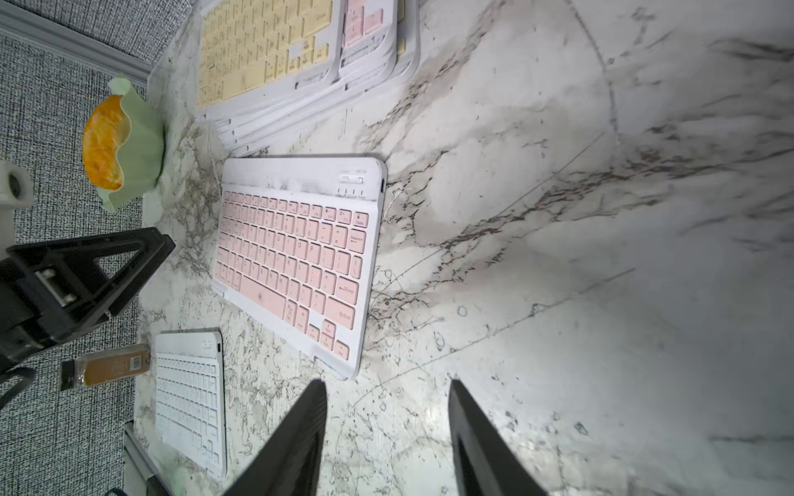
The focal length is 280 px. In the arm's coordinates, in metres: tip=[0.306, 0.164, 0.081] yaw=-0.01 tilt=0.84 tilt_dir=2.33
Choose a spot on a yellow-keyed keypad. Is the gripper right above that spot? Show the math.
Yellow-keyed keypad: at (249, 29)
Going straight down, the gripper lands at: (468, 354)
Offset right in the picture ≈ -0.187 m
Offset up in the picture ≈ 0.247 m
Picture right, in the arm's axes = (cos(yaw), sin(yaw)) = (cos(-0.01), sin(-0.01)) = (1.000, -0.010)
Picture up, in the arm's axes = (-sin(yaw), cos(yaw)) = (0.010, 1.000)
Move = offset right × picture right + offset up × picture up = -0.187 × (1.000, -0.010) + 0.247 × (0.010, 1.000) = (-0.185, 0.249) m
New position = tip + move = (0.306, 0.164) + (-0.185, 0.249) = (0.121, 0.413) m
Distance to move = √((-0.185)² + 0.249²) = 0.310 m
Lined up (within 0.02 m)? 0.310 ≥ 0.02, so no
